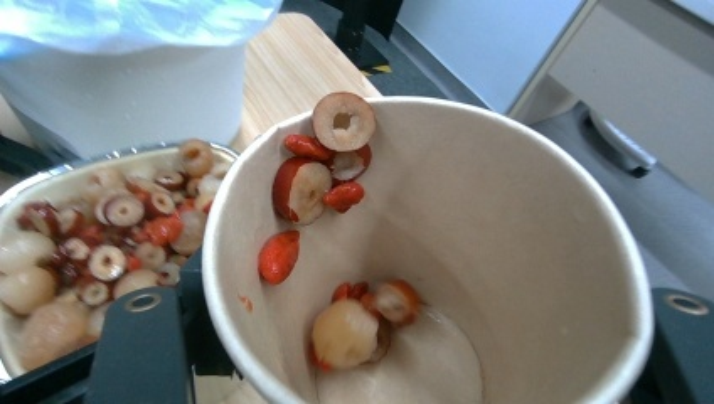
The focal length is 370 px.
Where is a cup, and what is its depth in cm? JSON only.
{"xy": [506, 209], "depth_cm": 10.0}
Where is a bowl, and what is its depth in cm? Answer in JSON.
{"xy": [91, 244], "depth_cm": 18.2}
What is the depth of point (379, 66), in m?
1.699
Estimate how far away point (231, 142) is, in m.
0.414
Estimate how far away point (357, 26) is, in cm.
158.8
